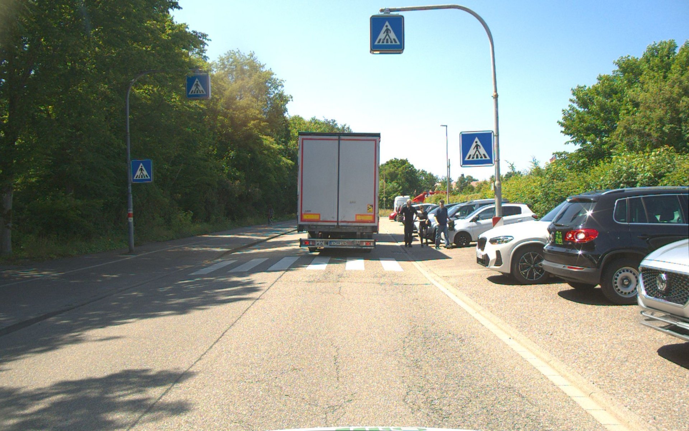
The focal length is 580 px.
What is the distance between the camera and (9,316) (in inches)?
353

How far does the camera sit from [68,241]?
20.1 metres

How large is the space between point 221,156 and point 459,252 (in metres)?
31.7

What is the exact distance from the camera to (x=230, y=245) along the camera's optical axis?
80.1 feet

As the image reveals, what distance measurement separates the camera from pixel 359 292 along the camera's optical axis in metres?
10.5

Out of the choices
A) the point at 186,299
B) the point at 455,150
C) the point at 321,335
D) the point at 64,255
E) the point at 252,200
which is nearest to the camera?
the point at 321,335

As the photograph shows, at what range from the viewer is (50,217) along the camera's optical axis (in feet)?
64.9

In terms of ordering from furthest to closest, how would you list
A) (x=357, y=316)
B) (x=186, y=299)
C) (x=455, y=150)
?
(x=455, y=150)
(x=186, y=299)
(x=357, y=316)

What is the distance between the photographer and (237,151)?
46.7 m

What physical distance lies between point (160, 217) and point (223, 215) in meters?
15.1

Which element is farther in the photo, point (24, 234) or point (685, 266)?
point (24, 234)

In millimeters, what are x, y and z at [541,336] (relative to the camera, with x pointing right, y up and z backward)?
(2244, -1396, -6806)

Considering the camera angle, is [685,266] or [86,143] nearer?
[685,266]

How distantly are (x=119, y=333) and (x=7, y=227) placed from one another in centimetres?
1221

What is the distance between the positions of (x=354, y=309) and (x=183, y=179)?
33440 mm

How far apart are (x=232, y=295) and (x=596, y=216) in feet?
20.4

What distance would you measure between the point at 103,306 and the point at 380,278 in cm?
567

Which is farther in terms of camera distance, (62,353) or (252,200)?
(252,200)

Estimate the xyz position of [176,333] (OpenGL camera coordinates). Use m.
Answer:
(-2.22, -1.47, -7.41)

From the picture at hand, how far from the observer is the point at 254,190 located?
5166cm

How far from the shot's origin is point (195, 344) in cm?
670

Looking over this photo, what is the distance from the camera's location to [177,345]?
21.9ft

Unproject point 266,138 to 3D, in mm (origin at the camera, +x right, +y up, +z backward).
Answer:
(-8549, 7235, -59428)
